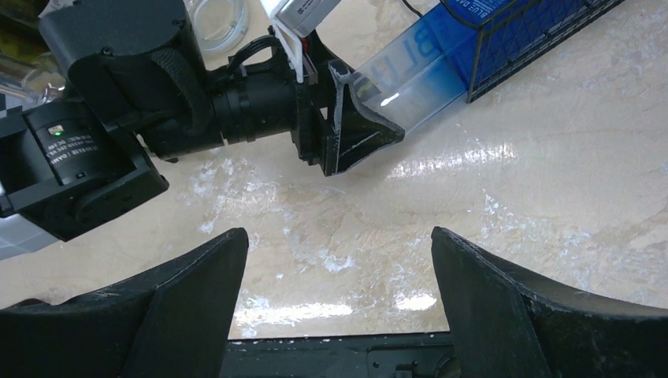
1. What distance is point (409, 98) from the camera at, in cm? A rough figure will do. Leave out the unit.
30
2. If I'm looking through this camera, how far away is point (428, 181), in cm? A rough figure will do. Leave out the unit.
36
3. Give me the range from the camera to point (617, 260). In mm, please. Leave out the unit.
311
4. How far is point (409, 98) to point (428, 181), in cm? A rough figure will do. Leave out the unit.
10
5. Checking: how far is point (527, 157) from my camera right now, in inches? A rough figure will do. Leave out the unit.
13
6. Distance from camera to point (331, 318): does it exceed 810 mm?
no
